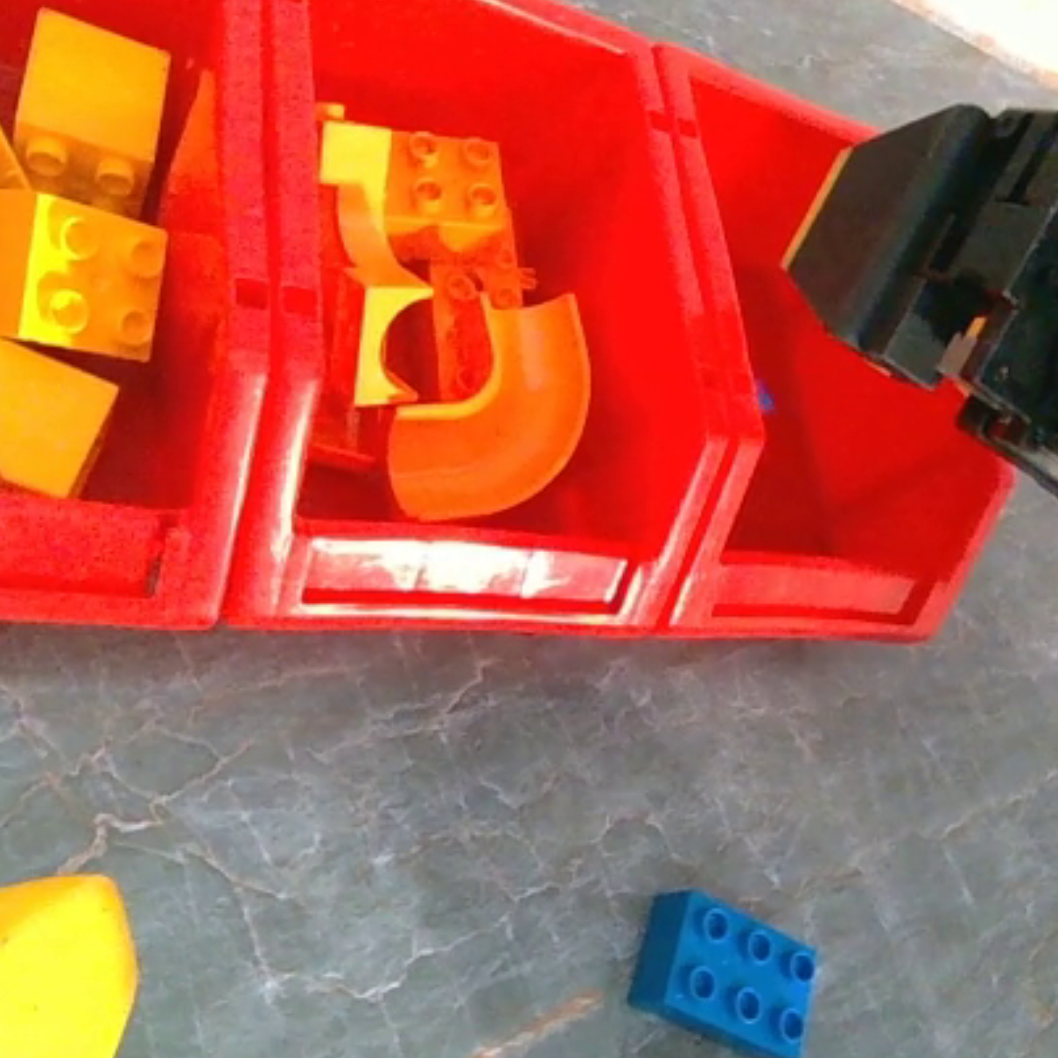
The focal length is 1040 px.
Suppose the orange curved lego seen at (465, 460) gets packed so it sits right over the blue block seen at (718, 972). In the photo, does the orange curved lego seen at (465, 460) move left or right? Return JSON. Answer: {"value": "right"}
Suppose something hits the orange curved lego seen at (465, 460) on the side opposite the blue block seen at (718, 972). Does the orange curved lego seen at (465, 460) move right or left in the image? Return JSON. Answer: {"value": "right"}
